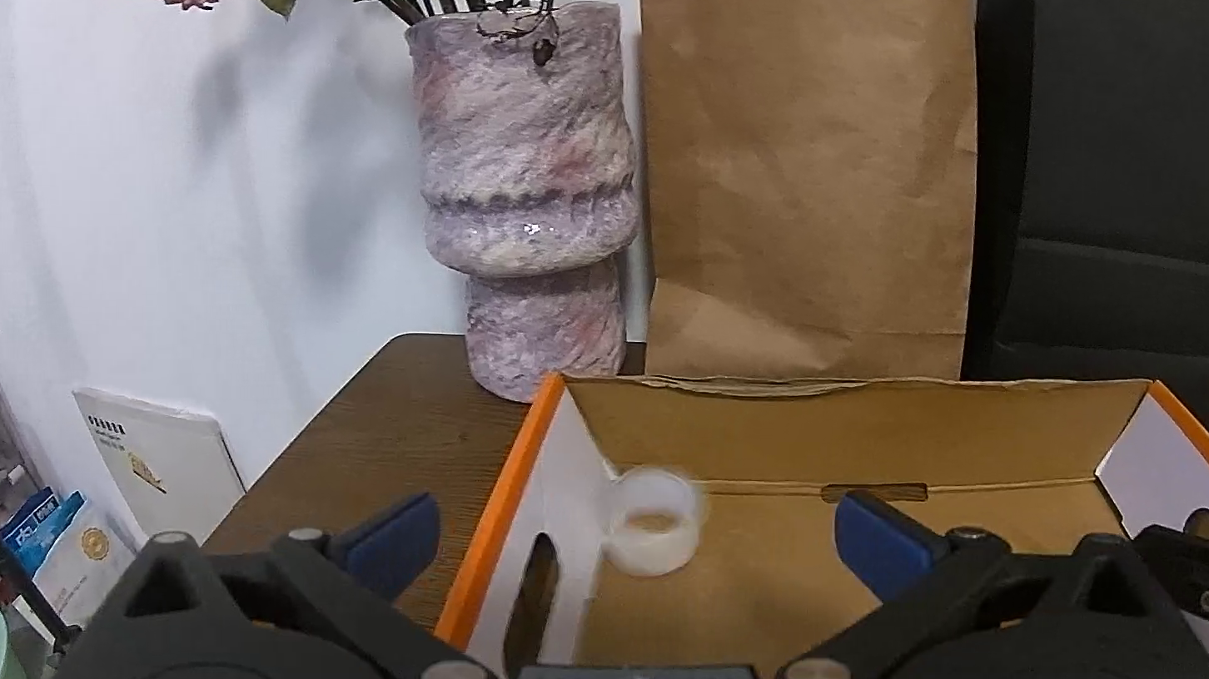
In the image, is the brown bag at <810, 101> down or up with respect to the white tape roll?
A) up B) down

A

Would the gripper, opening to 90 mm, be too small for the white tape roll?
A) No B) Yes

A

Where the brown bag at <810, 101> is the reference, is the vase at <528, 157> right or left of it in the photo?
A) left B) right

A

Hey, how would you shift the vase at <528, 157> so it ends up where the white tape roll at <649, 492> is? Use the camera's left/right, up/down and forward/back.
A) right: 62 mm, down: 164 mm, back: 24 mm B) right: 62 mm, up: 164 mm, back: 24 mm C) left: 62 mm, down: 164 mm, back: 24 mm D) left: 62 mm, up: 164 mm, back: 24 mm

A

